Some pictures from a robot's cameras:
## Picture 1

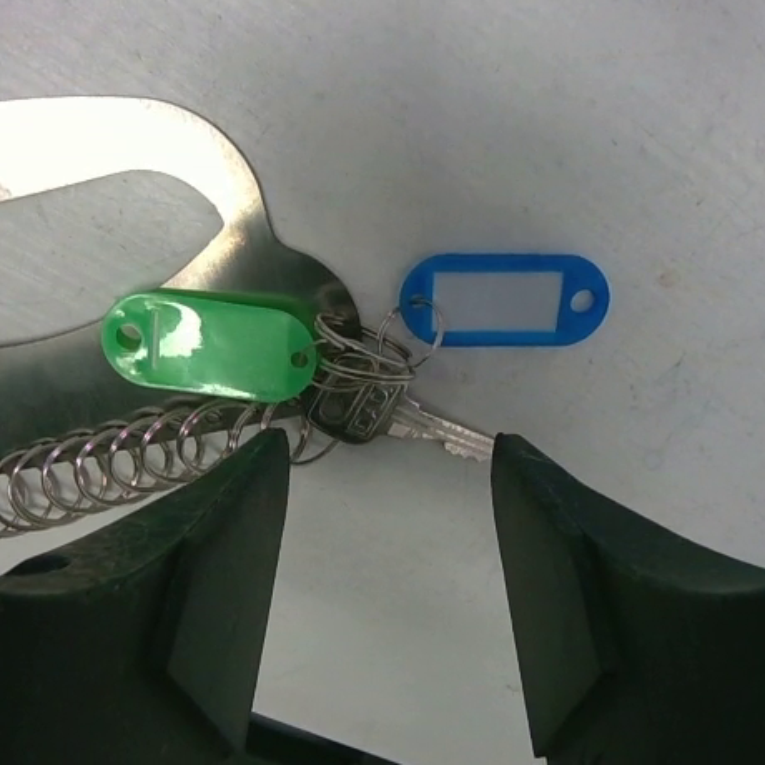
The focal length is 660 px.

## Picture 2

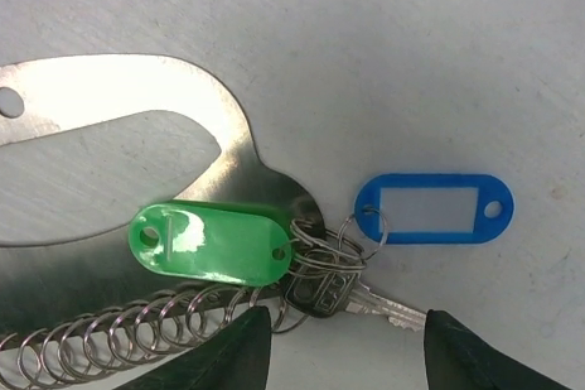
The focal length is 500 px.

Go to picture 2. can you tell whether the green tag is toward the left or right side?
left
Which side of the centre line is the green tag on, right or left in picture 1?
left
